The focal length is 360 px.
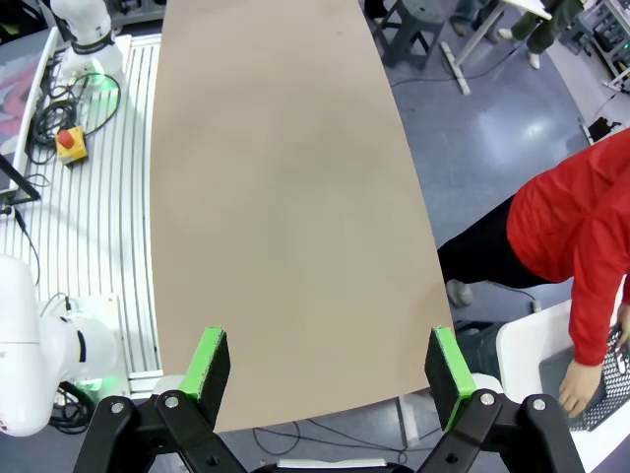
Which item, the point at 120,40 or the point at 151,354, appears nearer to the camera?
the point at 151,354

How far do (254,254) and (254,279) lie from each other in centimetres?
4.8

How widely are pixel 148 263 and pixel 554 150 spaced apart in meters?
2.849

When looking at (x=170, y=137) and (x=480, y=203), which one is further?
(x=480, y=203)

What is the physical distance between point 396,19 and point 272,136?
2.010 m

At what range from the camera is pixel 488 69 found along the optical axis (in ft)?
7.766

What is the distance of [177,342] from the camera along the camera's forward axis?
604 mm

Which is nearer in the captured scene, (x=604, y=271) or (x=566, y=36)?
(x=604, y=271)

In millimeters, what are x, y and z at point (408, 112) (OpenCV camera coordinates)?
(558, -809, 2025)

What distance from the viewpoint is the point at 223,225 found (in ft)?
2.238

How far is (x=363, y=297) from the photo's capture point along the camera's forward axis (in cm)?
70.7

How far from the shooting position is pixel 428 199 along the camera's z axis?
1880mm

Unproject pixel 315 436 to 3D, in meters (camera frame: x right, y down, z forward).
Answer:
(-0.005, 0.852, 1.442)

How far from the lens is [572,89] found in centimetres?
269.2

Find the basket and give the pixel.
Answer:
[619, 372]

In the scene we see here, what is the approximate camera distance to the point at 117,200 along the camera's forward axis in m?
0.781

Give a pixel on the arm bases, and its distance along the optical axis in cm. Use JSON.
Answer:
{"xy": [84, 24], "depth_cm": 62.6}

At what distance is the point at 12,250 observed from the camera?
67.8 centimetres

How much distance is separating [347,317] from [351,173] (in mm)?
312
